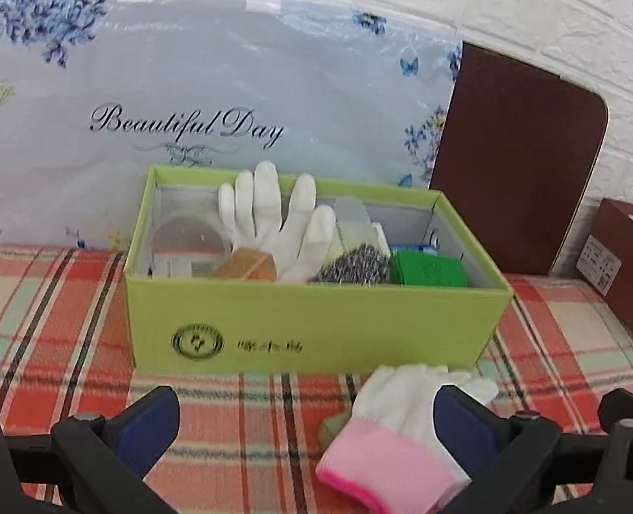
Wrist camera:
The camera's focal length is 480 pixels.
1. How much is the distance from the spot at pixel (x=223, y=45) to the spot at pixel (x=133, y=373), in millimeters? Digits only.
272
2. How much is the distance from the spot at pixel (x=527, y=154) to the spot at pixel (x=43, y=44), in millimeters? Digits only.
486
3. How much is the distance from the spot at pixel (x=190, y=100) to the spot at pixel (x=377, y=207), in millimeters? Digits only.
202
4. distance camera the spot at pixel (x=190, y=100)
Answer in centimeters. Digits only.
39.2
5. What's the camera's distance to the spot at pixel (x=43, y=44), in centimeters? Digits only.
33.5
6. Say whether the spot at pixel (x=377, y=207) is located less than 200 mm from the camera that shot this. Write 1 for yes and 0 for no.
0
